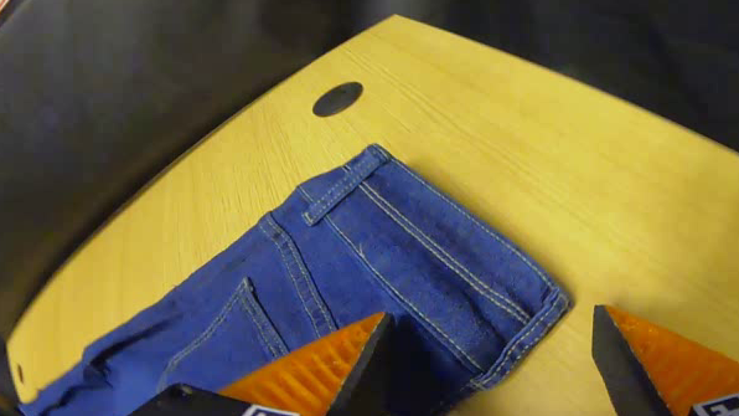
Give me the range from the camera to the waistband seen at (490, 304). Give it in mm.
169 mm
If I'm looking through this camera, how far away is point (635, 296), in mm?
149 mm
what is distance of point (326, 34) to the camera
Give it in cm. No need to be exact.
48 cm
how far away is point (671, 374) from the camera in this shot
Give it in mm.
78 mm
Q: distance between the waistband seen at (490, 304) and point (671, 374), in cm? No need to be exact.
10 cm
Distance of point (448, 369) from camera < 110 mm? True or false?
false
